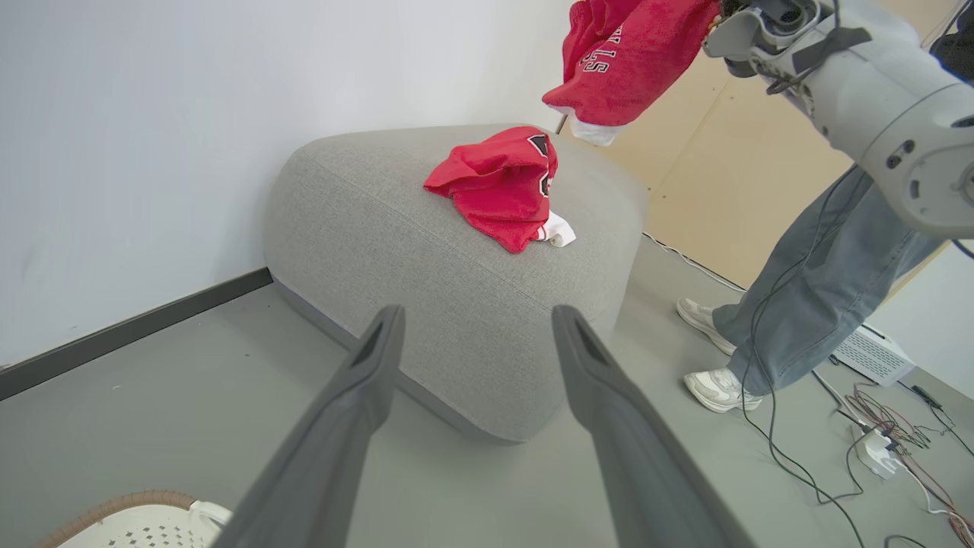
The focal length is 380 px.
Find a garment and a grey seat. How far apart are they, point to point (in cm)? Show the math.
Garment: at (495, 176), depth ≈ 46.4 cm
Grey seat: at (374, 244), depth ≈ 49.8 cm
Difference in the image plane ≈ 18.0 cm
Depth difference = 49.8 - 46.4 = 3.4 cm
Straight-line distance = √(difference in the image plane² + depth difference²) = √(18.0² + 3.4²) = 18.3 cm
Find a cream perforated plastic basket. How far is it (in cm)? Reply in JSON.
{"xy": [150, 518], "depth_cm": 30.5}
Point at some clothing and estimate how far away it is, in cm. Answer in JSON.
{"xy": [870, 250], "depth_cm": 72.8}
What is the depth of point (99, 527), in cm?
27.7
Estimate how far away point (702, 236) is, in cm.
172.3
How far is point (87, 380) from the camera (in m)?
0.480
